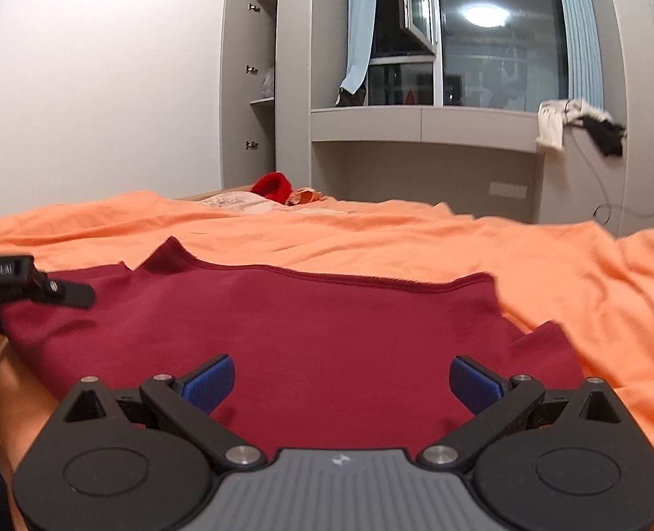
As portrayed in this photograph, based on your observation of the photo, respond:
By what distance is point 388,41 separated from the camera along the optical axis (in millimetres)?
2143

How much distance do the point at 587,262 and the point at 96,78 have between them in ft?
6.666

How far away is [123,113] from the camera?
1435mm

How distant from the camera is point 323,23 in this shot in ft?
6.018

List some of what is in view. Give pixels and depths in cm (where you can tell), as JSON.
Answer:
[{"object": "garment", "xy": [316, 324], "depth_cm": 27.1}, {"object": "grey cupboard", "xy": [248, 98], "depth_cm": 214.2}, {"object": "window shelf", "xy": [420, 120]}, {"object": "pale pillow", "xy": [234, 200], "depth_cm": 111.0}]

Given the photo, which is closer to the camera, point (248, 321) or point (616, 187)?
point (248, 321)

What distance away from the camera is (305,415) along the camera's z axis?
0.175m

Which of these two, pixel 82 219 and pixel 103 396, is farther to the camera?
pixel 82 219

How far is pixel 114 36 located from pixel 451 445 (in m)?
2.089

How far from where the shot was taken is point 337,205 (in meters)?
1.289

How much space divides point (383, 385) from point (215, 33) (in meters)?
2.388

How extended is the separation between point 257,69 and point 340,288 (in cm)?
239.6

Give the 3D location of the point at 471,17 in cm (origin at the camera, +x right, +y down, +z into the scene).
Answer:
(108.1, -194.3, 189.7)

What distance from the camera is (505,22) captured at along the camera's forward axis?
5.896 feet

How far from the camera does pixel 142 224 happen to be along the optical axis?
25.19 inches

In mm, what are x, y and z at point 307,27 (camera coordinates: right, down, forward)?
(-141, -1528, 1756)

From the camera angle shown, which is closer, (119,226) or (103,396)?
(103,396)

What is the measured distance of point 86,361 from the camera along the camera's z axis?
193 mm
